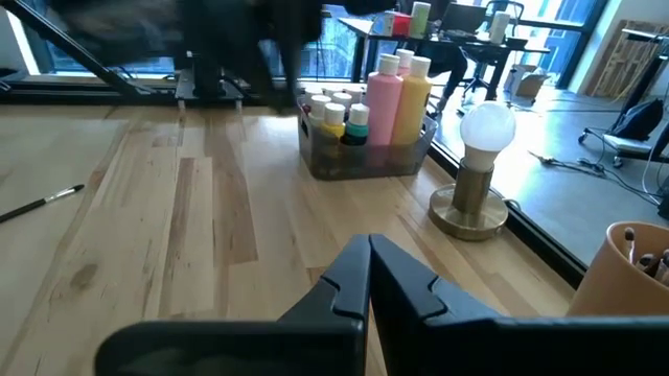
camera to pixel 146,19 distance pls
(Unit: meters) About 0.162 meters.
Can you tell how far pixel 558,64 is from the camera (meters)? It's roughly 4.310 meters from the lens.
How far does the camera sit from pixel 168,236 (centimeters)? I'd estimate 35.8 centimeters.
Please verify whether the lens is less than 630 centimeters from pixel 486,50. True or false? true
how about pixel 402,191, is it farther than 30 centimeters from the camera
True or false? true
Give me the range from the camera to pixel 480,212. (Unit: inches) Its depth is about 16.6 inches.
